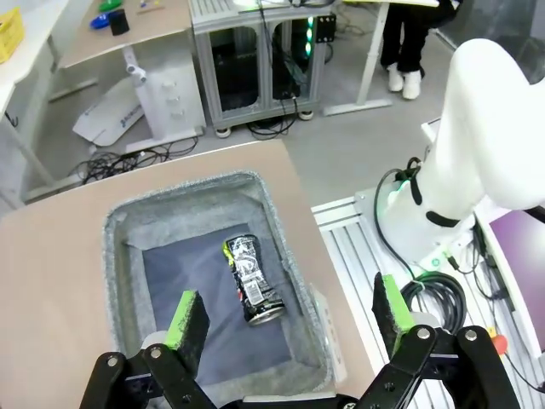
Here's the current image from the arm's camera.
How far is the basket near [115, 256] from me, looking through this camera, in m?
Close to 0.354 metres.
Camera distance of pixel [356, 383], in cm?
The camera is 34.0 centimetres from pixel [356, 383].
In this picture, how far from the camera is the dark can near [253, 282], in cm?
Maybe 36.5 centimetres.
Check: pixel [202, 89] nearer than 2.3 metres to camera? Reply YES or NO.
YES.
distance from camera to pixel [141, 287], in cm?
The camera is 39.2 centimetres from pixel [141, 287].
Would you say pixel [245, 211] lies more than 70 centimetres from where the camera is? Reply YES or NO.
NO.
